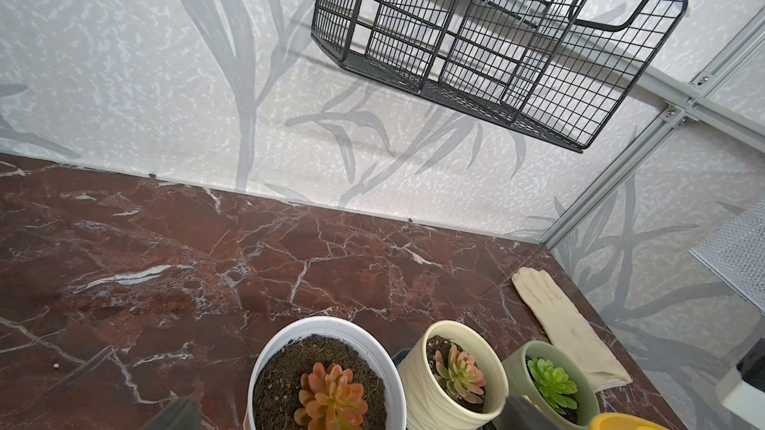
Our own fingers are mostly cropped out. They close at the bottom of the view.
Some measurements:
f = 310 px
estimated depth of the orange succulent located at [335, 407]:
252 mm
the green pot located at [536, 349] fingertip range:
414 mm
